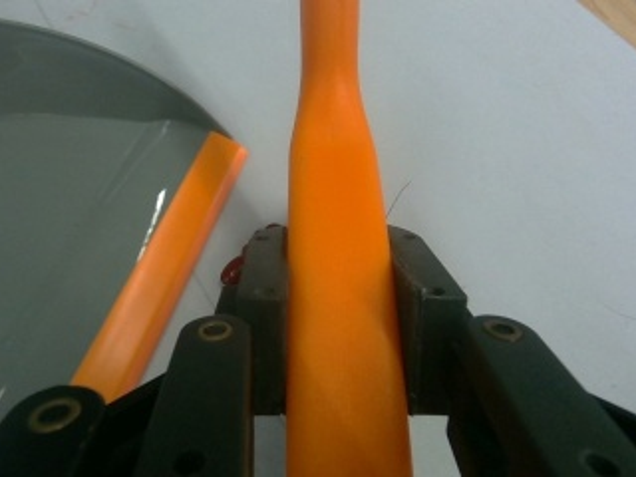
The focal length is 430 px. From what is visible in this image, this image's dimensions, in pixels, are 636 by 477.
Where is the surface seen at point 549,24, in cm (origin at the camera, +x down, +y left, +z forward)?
(-13.2, -14.2, 27.4)

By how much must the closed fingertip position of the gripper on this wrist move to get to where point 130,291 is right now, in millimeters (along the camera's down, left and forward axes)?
(9, 65, 28)

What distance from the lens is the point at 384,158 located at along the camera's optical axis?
0.639ft

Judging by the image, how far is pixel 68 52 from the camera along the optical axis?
18.1 cm

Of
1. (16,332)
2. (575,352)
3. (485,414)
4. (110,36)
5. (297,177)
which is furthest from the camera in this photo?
(110,36)

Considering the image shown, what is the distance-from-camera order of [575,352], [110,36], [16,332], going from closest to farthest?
[16,332] < [575,352] < [110,36]

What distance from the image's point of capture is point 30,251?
0.142 m

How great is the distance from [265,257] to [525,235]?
14.2 cm

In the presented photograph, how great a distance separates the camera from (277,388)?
7.9 centimetres

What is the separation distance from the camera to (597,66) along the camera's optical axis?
0.263m

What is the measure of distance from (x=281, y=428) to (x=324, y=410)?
66 mm

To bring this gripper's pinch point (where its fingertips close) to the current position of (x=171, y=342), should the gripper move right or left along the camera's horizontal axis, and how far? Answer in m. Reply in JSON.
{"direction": "left", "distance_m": 0.051}

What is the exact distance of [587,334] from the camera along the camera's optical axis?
17.6 centimetres

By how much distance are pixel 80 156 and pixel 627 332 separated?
9.01 inches

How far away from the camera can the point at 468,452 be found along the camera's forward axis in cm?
7.2

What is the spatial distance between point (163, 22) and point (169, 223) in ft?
0.370

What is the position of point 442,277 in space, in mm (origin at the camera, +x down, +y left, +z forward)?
(7, -24, 84)

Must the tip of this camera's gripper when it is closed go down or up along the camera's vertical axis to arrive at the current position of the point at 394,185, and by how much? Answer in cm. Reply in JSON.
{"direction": "up", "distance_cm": 3.1}

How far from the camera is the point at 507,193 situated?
0.201 metres

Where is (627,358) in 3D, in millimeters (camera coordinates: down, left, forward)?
(47, -121, 175)

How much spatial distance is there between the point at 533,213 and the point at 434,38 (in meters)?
0.113

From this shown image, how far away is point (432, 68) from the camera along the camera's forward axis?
231 millimetres

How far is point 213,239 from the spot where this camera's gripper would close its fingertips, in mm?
63

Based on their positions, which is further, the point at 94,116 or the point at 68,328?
the point at 94,116

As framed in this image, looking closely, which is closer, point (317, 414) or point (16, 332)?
point (317, 414)

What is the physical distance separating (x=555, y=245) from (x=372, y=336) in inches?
5.76

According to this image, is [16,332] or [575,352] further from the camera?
[575,352]
